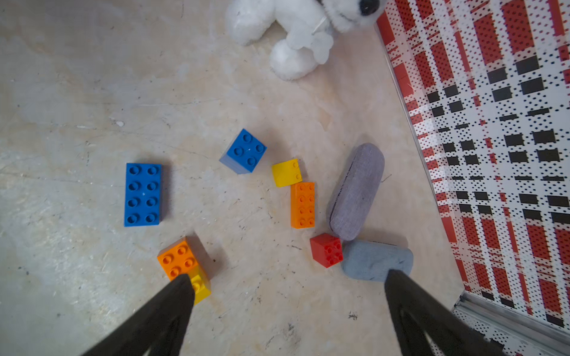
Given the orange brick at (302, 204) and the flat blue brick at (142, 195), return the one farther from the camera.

the orange brick

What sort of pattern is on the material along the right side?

Red, black and white checks

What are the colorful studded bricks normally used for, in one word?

Building

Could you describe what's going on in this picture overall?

Colorful toy bricks in blue, orange, yellow and red are scattered on a worn beige surface, along with two rounded grey objects. A white plush toy is partly visible at the top, and a patterned cloth or mat lies along the right side. Two dark gripper fingers reach in from the bottom edge.

